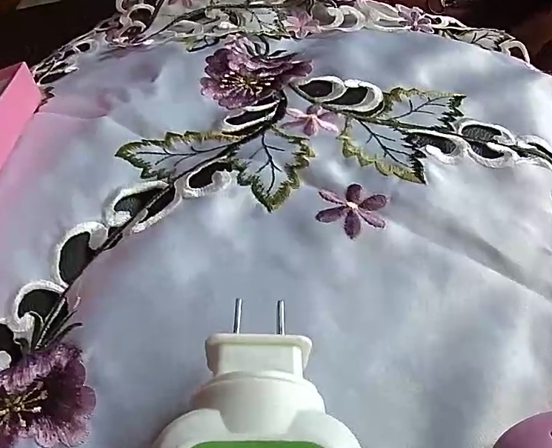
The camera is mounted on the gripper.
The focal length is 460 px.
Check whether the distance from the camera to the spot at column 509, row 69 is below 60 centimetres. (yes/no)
yes
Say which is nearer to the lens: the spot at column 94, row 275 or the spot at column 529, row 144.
the spot at column 94, row 275
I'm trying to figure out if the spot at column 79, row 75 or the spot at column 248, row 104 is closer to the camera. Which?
the spot at column 248, row 104
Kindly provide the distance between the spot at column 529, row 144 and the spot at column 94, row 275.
21.9 centimetres
